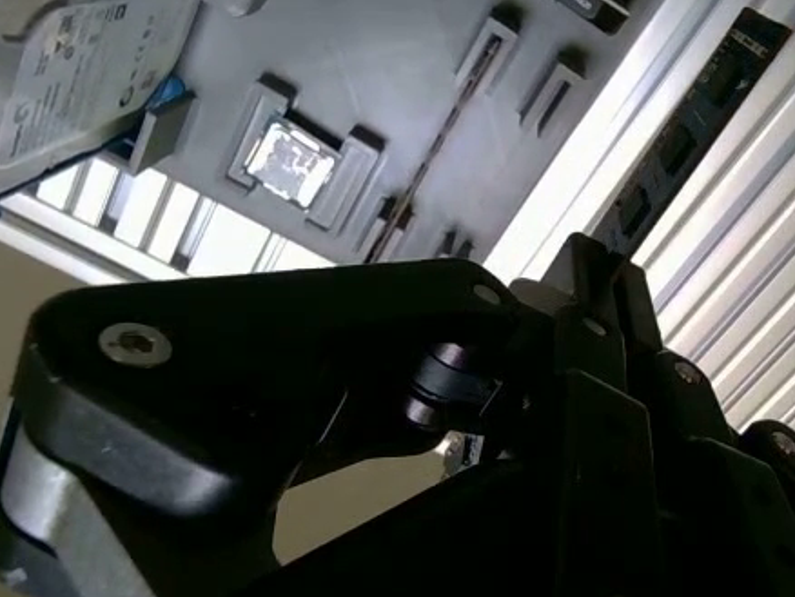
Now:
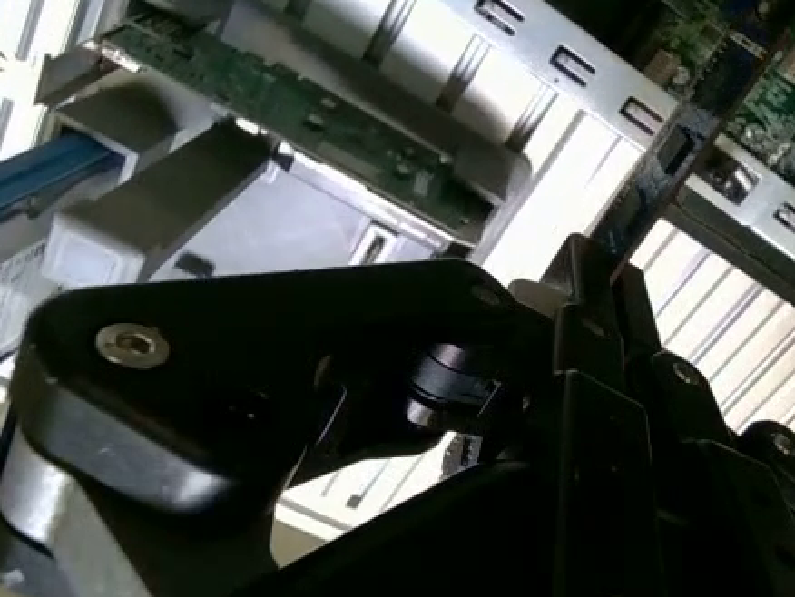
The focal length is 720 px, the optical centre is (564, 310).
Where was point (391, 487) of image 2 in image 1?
hidden
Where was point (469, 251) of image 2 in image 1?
[622, 20]
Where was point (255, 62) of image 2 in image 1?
out of view
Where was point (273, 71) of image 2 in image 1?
out of view
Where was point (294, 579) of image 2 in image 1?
on the gripper
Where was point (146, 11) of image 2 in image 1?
out of view
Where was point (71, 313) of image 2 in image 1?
on the gripper
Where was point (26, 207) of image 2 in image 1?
out of view
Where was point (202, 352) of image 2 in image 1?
on the gripper
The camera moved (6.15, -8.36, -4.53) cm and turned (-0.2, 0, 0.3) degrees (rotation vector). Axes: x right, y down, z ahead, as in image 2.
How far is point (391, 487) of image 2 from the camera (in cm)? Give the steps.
In image 1: hidden, so can't triangulate
Depth by eye ≈ 47.8 cm
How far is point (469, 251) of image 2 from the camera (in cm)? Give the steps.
In image 1: (622, 20)
Lens distortion: small
Without the rotation = (622, 20) rotated by (0.2, 0, -0.3) degrees = (621, 17)
Parallax in y = 17 − 251 = -234 px
Pixels from centre = 17 − 310 = -293 px
Depth = (focal length × move down − pixels from centre × move ahead) / parallax = (720 × (-8.36) − (-293) × (-4.53)) / (-234) = (-6019.2 − 1327.29) / (-234) = -7346.49 / (-234) = 31.4 cm
